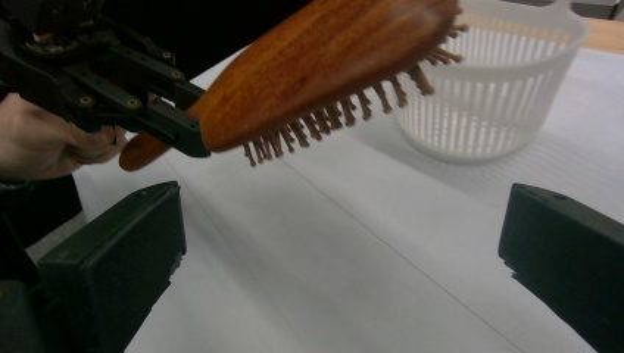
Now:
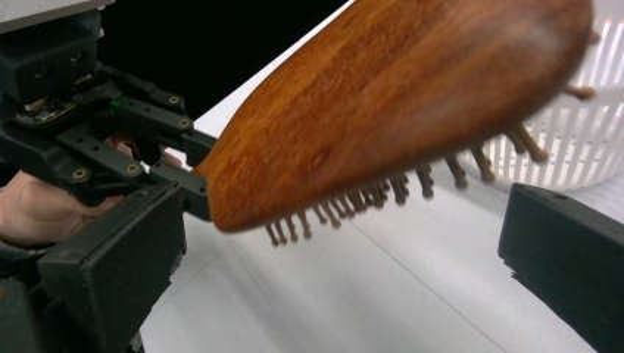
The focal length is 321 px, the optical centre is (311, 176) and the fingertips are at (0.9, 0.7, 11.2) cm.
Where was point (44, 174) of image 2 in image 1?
[44, 100]
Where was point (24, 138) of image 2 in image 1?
[34, 64]
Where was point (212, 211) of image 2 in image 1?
[205, 134]
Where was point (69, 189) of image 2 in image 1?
[70, 114]
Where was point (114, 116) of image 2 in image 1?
[111, 61]
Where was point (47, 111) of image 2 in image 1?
[55, 44]
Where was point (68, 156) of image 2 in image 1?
[74, 85]
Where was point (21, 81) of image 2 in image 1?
[41, 13]
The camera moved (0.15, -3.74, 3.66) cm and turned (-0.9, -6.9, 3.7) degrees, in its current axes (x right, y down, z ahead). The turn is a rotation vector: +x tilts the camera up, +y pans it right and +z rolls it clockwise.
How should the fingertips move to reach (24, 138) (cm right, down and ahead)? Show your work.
Same point in image 1: (34, 64)
Lens distortion: small
Corrected for the turn = (34, 64) rotated by (0.9, 6.9, -3.7) degrees = (88, 84)
Disparity in x = 88 - 24 = 64 px
Pixels from centre = 88 - 311 = -223 px
Depth = (focal length × move right - pixels from centre × move ahead) / disparity = (321 × 0.15 - (-223) × 3.66) / 64 = (48.15 - (-816.18)) / 64 = 864.33 / 64 = 13.5 cm
Right of the camera = (x - centre x) × depth / focal length = (24 - 311) × 13.5 / 321 = -12.1 cm
Down from the camera = (y - centre y) × depth / focal length = (138 - 176) × 13.5 / 321 = -1.6 cm
From the fingertips = (right, down, depth) - fingertips = (-12.1, -1.6, 13.5) - (0.9, 0.7, 11.2) = (-13.0, -2.3, 2.3) cm
Would the fingertips close on that exact spot? no
